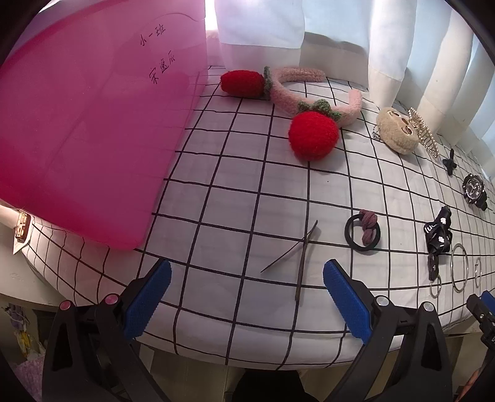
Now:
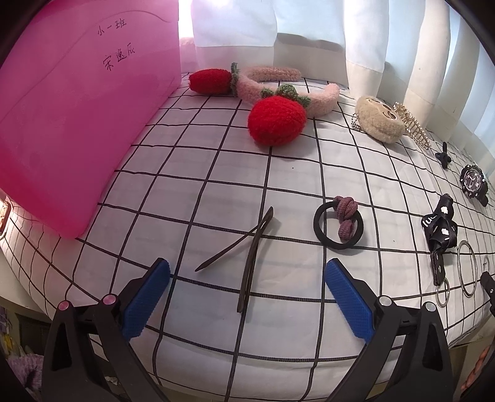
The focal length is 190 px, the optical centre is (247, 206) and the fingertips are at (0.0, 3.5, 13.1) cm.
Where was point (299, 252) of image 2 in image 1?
[334, 253]
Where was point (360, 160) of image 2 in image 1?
[379, 173]
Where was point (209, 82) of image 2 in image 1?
[243, 86]
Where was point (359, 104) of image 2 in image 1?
[381, 116]
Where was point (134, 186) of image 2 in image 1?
[188, 197]
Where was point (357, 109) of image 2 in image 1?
[379, 121]
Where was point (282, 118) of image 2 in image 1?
[322, 139]
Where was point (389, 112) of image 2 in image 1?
[406, 127]
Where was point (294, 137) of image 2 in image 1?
[328, 152]
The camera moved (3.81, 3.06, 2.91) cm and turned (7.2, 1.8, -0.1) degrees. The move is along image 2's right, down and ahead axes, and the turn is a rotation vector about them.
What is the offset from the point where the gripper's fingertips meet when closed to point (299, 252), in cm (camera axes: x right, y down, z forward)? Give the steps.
In image 1: (334, 253)
Lens distortion: too large to triangulate
Estimated depth ≈ 11.8 cm
Right of the camera ≈ 3.4 cm
Down from the camera ≈ 3.0 cm
From the fingertips = (right, down, depth) − fingertips = (3.4, 3.0, 11.8) − (0.0, 3.5, 13.1) = (3.4, -0.5, -1.3) cm
If I closed now, would that point be between the fingertips? maybe
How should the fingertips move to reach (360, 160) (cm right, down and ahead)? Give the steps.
In image 1: (379, 173)
Lens distortion: significant, but it mostly cancels in the depth
With the camera's turn undone = (379, 173) rotated by (-7.2, -1.8, 0.1) degrees = (369, 198)
Disparity in y = 198 − 160 = 38 px
Pixels from centre = 198 − 206 = -8 px
Depth = (focal length × move down − pixels from centre × move ahead) ÷ disparity = (190 × 3.06 − (-8) × 2.91) ÷ 38 = (581.4 − (-23.28)) ÷ 38 = 604.68 ÷ 38 = 15.9 cm
Right of the camera ≈ 11.0 cm
Down from the camera ≈ -4.5 cm
From the fingertips = (right, down, depth) − fingertips = (11.0, -4.5, 15.9) − (0.0, 3.5, 13.1) = (11.0, -8.0, 2.8) cm
If I closed now, would that point be between the fingertips? no
